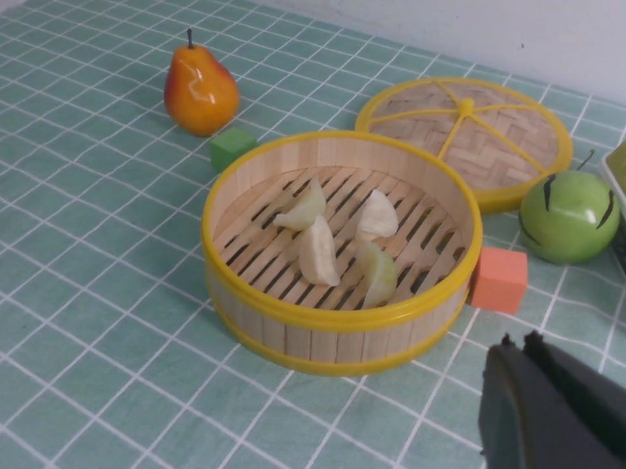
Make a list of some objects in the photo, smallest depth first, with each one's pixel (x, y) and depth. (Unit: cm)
- red cube: [499, 279], 46.0 cm
- round bamboo steamer basket: [256, 286], 46.4 cm
- green apple: [568, 216], 47.6 cm
- green cube: [226, 147], 57.6 cm
- bamboo steamer lid: [502, 141], 60.2 cm
- orange pear: [201, 95], 60.3 cm

